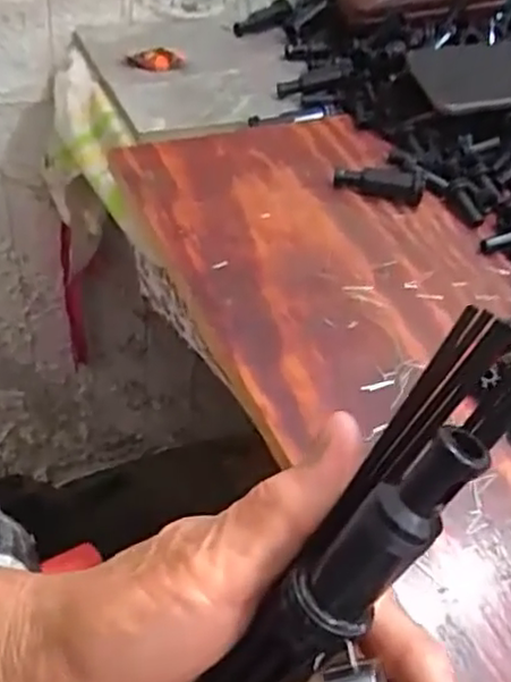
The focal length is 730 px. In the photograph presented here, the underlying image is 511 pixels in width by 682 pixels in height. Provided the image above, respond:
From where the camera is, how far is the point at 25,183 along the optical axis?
811 mm

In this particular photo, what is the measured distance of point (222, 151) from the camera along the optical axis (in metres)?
0.56

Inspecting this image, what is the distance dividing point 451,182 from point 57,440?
33.78 inches

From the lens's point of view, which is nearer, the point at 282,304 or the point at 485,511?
the point at 485,511

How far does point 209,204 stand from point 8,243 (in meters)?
0.42

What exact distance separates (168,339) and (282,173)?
1.917ft

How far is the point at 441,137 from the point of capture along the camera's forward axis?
1.960 feet

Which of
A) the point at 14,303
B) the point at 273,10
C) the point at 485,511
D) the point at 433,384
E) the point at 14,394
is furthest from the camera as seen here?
the point at 14,394

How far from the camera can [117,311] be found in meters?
1.06

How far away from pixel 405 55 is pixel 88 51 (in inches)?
12.03

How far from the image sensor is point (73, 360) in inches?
41.10

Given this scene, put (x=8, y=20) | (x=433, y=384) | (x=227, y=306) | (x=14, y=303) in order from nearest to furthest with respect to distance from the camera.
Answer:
(x=433, y=384) < (x=227, y=306) < (x=8, y=20) < (x=14, y=303)

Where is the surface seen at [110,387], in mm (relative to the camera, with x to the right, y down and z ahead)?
(-231, 75, 1157)

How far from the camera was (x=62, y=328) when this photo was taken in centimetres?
99.7

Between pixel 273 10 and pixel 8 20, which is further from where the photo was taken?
pixel 273 10

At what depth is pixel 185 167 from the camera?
55.3cm

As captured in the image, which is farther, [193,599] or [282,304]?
[282,304]

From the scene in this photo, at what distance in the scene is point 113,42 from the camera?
72.2 cm

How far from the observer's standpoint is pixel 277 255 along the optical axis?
48.9cm

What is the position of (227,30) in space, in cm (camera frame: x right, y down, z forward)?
(-2.9, -32.2, 77.5)

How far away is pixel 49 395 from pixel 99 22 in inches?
23.19

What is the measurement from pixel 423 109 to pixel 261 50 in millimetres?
210

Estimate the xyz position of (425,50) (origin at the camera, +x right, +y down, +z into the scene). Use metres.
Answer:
(0.146, -0.249, 0.642)
